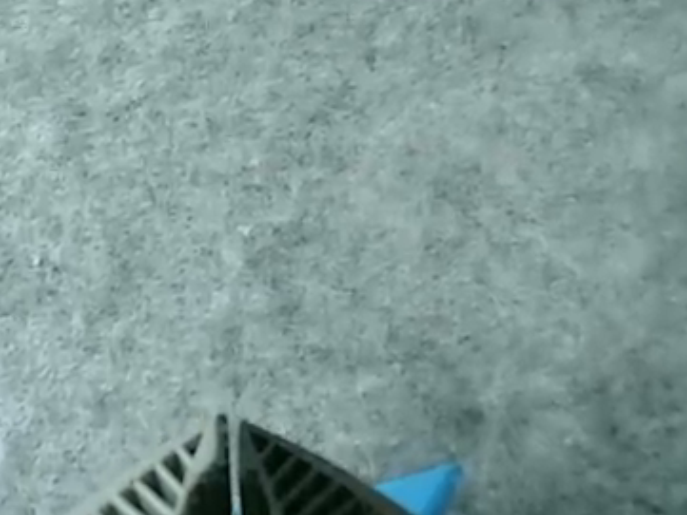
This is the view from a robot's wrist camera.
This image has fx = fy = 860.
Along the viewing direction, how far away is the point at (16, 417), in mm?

197 mm

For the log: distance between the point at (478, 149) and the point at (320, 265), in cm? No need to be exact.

4 cm

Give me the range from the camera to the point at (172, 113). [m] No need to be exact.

0.22 m

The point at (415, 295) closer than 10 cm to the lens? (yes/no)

No

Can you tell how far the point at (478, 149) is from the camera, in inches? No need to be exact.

8 in

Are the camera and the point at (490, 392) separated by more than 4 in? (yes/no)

Yes

